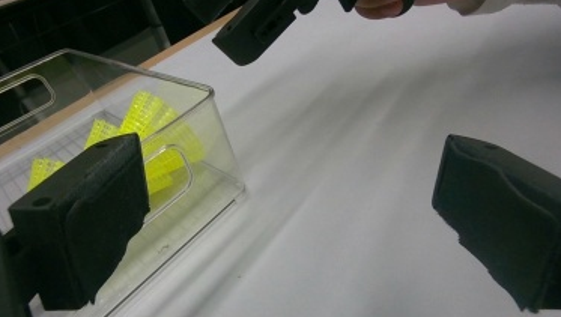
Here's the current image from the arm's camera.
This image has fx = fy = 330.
(1) Can you measure the bin located at x=197, y=87 to the shuttlecocks located at x=149, y=140? (Unit: m)
Solution: 0.049
(2) Need depth of the surface at x=86, y=218 from the camera. (Unit: m)
Solution: 0.066
(3) Could you estimate how much farther the surface at x=400, y=166 is from the camera than the bin located at x=197, y=87? (Unit: m)
Solution: 0.032
(4) Is the shuttlecocks located at x=149, y=140 more remote from the camera than the surface at x=163, y=251?
Solution: no
